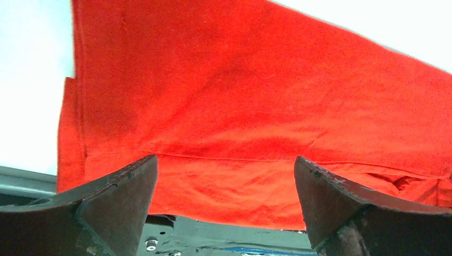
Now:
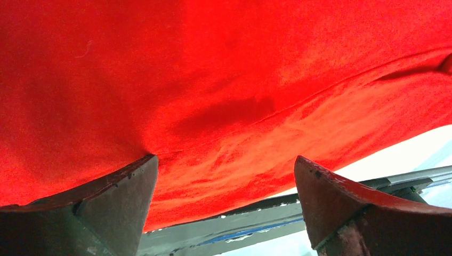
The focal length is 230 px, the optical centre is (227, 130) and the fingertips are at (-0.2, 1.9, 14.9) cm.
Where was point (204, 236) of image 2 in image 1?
[228, 242]
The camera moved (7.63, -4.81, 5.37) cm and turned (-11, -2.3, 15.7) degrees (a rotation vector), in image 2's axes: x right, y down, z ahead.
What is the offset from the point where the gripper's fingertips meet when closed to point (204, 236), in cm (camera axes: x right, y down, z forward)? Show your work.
Match in image 1: (228, 242)
Lens distortion: small
Corrected for the turn = (228, 242) rotated by (11, 2.3, -15.7) degrees = (259, 187)
Shift in x = 259 - 204 = 55 px
Pixels from centre = 259 - 227 = 32 px
Depth = (focal length * move right - pixels from centre * move ahead) / shift = (230 * 7.63 - 32 * 5.37) / 55 = (1754.9 - 171.84) / 55 = 1583.06 / 55 = 28.8 cm
Right of the camera = (x - centre x) * depth / focal length = (204 - 227) * 28.8 / 230 = -2.9 cm
Down from the camera = (y - centre y) * depth / focal length = (236 - 130) * 28.8 / 230 = 13.3 cm
From the fingertips = (right, down, depth) - fingertips = (-2.9, 13.3, 28.8) - (-0.2, 1.9, 14.9) = (-2.7, 11.4, 13.9) cm
If I closed now, would that point be between the fingertips? no
